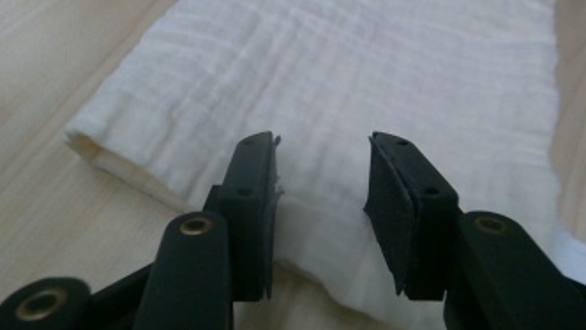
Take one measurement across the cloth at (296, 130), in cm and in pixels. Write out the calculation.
Real size: about 17.3 cm
Endpoints: (66, 129), (551, 132)
Apparent size = sqrt((551 - 66)^2 + (132 - 129)^2) = 485 px
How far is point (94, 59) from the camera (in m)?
0.144
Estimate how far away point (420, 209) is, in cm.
7.1
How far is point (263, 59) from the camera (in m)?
0.147
